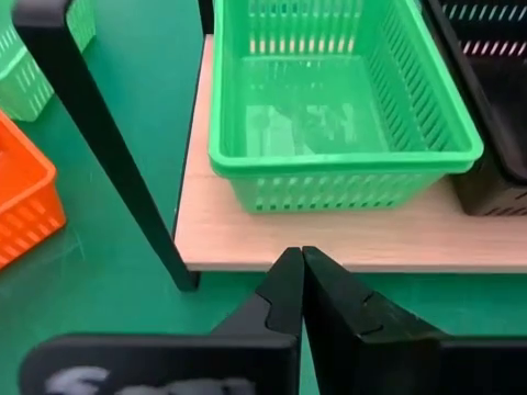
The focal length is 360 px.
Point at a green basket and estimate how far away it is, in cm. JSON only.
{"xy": [343, 127], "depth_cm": 22.4}
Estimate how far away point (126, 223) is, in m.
0.243
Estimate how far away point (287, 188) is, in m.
0.163
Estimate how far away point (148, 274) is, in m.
0.225
